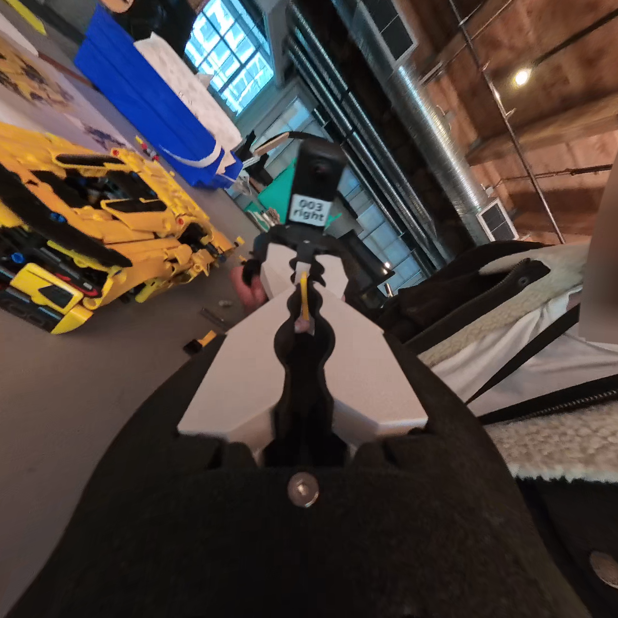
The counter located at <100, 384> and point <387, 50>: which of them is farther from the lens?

Looks like point <387, 50>.

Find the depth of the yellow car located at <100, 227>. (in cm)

It's 14.3 centimetres away.

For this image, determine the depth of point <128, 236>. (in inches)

Around 6.3 inches.

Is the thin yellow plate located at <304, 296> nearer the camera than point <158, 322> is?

yes

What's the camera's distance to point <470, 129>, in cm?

Around 369.4 centimetres.

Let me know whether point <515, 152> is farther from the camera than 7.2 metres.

no

